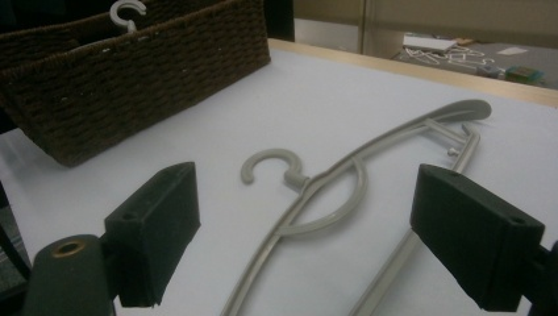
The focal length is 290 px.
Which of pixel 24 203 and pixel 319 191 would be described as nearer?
pixel 319 191

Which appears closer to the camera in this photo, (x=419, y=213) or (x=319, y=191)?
(x=419, y=213)

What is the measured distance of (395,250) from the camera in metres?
0.205

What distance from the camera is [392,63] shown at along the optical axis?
51.8cm

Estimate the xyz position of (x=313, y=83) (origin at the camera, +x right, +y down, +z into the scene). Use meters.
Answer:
(0.056, -0.119, 0.458)

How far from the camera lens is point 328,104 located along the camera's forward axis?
40.2cm

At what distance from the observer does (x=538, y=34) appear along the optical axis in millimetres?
1223

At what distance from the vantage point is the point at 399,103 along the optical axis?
0.383m

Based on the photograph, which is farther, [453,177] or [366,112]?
[366,112]

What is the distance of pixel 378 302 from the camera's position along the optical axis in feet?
0.578

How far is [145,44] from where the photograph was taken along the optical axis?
0.364 m

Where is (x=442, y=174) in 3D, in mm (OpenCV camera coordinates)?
(50, 5, 86)

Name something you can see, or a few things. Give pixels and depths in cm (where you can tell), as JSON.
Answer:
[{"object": "basket", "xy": [133, 73], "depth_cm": 36.5}, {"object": "hanger hook", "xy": [126, 15]}]

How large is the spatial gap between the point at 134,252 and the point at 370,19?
1.899 m

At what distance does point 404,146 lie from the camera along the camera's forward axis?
0.313 meters

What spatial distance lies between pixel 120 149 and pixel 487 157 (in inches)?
16.72

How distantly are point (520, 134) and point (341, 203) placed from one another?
219 mm

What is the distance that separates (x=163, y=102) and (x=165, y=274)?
37.4cm
